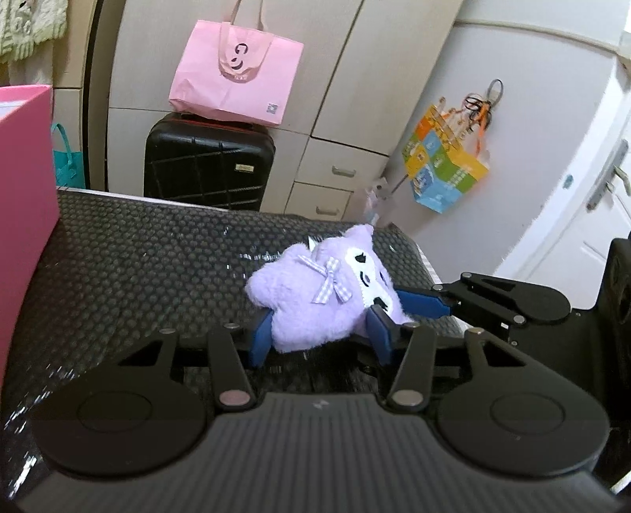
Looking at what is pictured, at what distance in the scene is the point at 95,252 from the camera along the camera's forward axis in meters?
0.169

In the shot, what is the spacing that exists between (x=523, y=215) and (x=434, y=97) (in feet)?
1.871

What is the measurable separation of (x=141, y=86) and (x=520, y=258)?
1.134 metres

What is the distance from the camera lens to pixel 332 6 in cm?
63.2

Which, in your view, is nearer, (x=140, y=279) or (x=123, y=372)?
(x=123, y=372)

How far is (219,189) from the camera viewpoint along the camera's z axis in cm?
73.6

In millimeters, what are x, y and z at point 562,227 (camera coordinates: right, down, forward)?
(595, -64, 524)

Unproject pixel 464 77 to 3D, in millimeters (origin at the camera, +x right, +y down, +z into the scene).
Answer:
(476, -565, 722)

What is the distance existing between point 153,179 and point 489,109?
3.030 feet

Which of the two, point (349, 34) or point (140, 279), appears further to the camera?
point (349, 34)

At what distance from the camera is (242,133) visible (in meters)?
0.713

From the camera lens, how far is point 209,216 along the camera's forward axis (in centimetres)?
23.9

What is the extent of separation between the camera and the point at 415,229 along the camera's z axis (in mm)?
918

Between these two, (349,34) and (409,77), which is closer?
(349,34)

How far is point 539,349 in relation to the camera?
115 millimetres

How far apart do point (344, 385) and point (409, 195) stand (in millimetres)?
898

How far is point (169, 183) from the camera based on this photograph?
0.690 m

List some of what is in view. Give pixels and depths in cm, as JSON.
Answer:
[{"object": "black bubble-textured table cover", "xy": [138, 268], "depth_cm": 17.6}, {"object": "black suitcase", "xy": [209, 166], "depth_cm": 68.9}, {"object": "purple plush toy", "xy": [315, 300], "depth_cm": 14.3}, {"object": "pink bag", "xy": [236, 79], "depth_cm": 63.6}, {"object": "colourful bag", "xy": [446, 174], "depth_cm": 65.9}]
